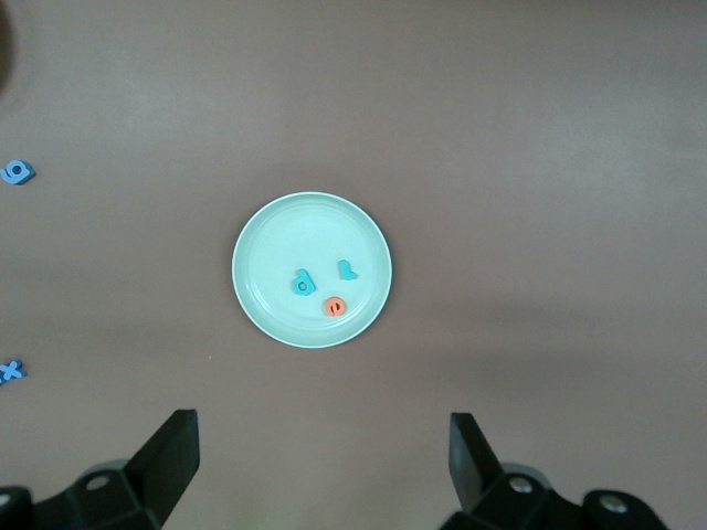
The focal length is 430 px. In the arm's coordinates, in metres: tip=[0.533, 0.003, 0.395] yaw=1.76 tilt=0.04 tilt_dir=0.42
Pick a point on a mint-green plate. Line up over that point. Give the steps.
Mint-green plate: pixel (307, 231)
Spot straight below the gripper: (342, 267)
Gap right in the picture ~ -0.043 m
Gap up in the picture ~ 0.047 m
Picture right, in the arm's axes = (cos(yaw), sin(yaw)) = (cos(1.76), sin(1.76)) = (-0.188, 0.982)
Picture up, in the arm's axes = (-sin(yaw), cos(yaw)) = (-0.982, -0.188)
Move = gap right * picture right + gap up * picture up = -0.043 * (-0.188, 0.982) + 0.047 * (-0.982, -0.188) = (-0.038, -0.051) m
New position = tip + move = (0.533, 0.003) + (-0.038, -0.051) = (0.495, -0.048) m
Length of the move = sqrt((-0.038)**2 + (-0.051)**2) = 0.064 m
Lined up before moving (within 0.02 m)? 0.064 >= 0.02, so no
